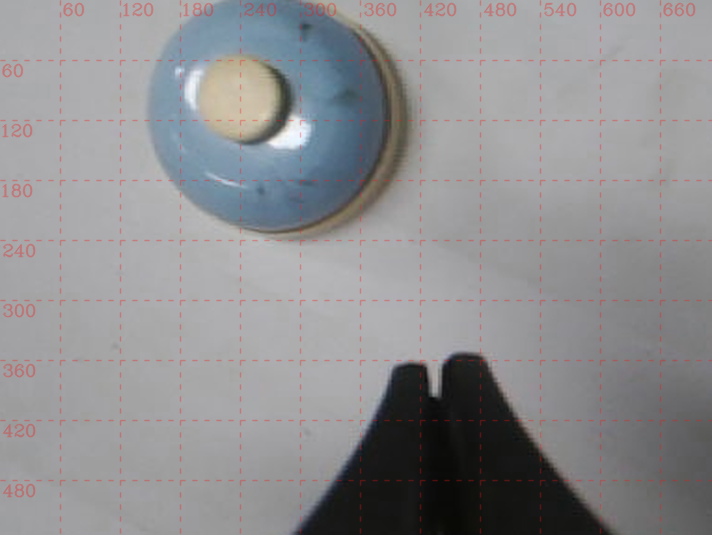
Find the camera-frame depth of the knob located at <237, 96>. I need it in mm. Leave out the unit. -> 211
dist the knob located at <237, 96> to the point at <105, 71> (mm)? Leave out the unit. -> 67
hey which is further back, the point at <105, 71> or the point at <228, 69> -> point at <105, 71>
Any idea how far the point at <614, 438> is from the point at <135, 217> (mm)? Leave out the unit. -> 142
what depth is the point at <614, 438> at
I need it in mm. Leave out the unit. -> 240
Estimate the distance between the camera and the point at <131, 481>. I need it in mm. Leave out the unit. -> 261
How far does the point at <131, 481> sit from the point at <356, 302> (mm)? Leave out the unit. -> 78
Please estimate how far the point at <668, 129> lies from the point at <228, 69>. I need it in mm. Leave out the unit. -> 114
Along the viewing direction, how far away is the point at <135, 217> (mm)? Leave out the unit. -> 260
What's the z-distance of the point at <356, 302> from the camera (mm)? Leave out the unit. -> 250
